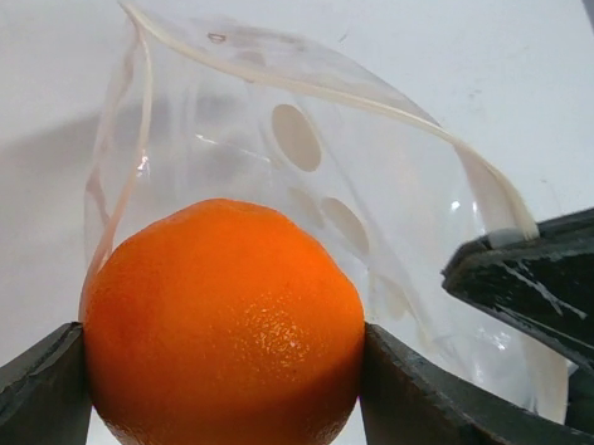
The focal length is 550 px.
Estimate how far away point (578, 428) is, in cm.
44.7
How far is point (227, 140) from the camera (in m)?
0.387
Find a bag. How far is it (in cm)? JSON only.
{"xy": [247, 117], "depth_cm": 39.3}
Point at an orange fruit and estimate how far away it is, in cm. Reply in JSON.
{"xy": [224, 318], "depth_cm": 11.8}
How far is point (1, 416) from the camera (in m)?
0.087
